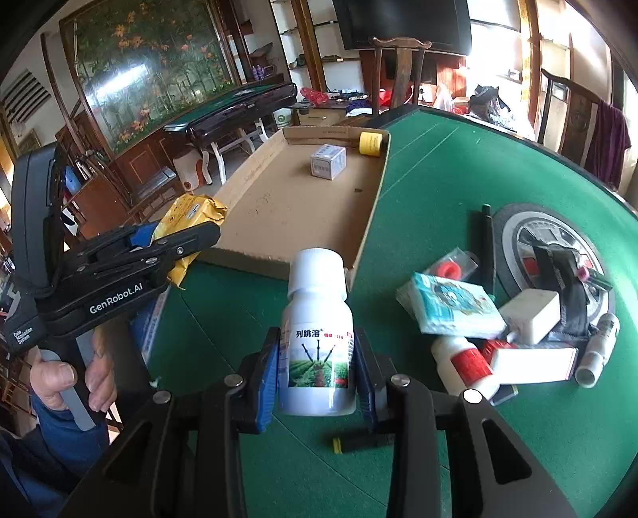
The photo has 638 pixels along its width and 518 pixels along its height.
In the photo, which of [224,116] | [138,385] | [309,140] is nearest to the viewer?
[138,385]

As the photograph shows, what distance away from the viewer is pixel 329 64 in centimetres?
204.6

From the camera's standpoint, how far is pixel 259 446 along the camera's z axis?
15.4 centimetres

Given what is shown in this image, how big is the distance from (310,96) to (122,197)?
2143mm

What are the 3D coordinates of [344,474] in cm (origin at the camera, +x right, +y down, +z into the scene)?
(2.0, 14.8, 13.2)

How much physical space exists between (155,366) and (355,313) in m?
0.219

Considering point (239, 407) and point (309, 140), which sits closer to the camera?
point (239, 407)

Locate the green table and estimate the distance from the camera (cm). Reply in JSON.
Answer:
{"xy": [438, 167], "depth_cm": 34.4}

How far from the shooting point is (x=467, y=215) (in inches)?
10.48

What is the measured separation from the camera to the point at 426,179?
32.7cm

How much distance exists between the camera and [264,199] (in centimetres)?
33.3

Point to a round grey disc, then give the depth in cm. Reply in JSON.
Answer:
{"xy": [514, 223], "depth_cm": 24.2}

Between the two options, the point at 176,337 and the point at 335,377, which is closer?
the point at 335,377

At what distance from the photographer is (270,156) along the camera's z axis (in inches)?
15.40

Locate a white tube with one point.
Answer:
[598,351]

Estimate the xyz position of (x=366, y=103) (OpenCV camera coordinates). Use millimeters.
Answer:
(478, -1591, 1925)

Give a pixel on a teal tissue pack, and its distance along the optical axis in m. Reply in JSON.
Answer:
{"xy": [450, 305], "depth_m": 0.154}

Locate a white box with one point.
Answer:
(528, 315)

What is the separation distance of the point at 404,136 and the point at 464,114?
158.5cm

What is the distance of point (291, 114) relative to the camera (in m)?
2.597

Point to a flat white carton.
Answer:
(532,363)

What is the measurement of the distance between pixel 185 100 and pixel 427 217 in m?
3.180

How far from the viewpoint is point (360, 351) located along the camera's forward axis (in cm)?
9.5
